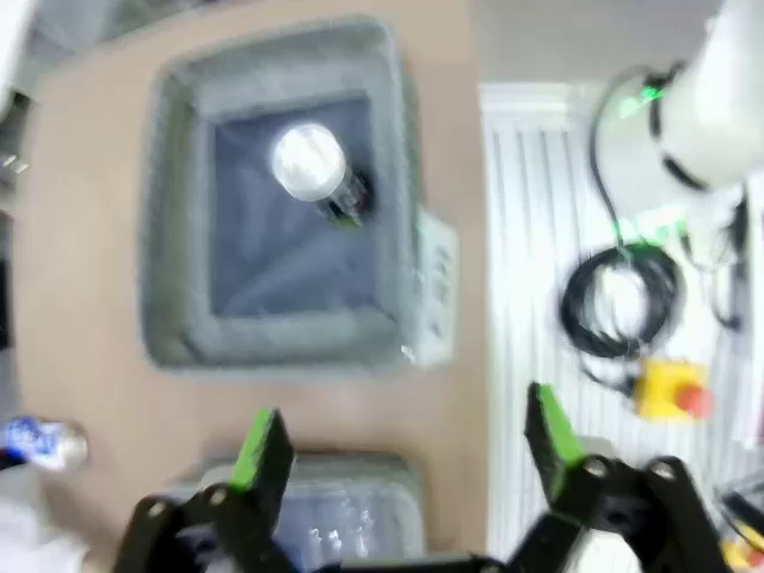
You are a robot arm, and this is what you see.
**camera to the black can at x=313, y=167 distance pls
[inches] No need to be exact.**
10 inches

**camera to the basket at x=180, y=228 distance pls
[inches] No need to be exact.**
15 inches

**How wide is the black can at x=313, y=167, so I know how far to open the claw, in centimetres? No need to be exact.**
4 centimetres

